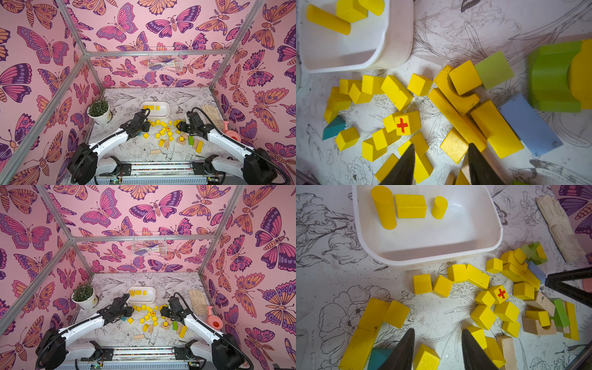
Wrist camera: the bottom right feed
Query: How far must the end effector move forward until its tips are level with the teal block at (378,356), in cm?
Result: 2.2 centimetres
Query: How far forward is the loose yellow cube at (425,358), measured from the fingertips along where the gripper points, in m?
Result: 0.022 metres
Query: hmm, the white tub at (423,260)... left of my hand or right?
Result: left
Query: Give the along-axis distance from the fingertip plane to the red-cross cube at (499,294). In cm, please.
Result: 11.3 centimetres
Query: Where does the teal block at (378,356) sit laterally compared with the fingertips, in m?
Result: left by 0.088 metres
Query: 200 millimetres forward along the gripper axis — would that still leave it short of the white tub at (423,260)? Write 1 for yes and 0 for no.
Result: 0
